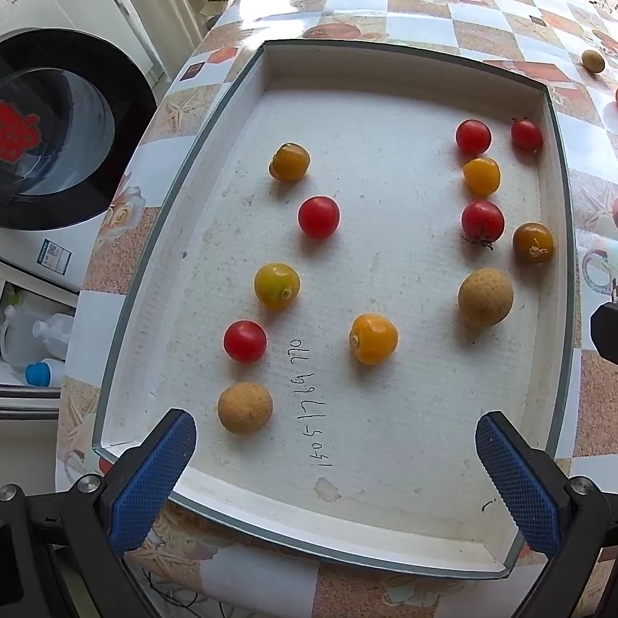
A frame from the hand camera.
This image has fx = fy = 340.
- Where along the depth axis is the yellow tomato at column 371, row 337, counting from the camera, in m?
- The yellow tomato at column 371, row 337 sits about 0.144 m away.
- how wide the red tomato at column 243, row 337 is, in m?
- The red tomato at column 243, row 337: about 0.020 m.
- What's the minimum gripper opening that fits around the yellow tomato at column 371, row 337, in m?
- Approximately 0.021 m.
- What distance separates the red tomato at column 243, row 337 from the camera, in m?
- Estimated at 0.151 m.
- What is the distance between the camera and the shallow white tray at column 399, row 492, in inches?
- It's 5.7 in away.
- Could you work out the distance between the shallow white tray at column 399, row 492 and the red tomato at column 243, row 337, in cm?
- The distance is about 10.5 cm.
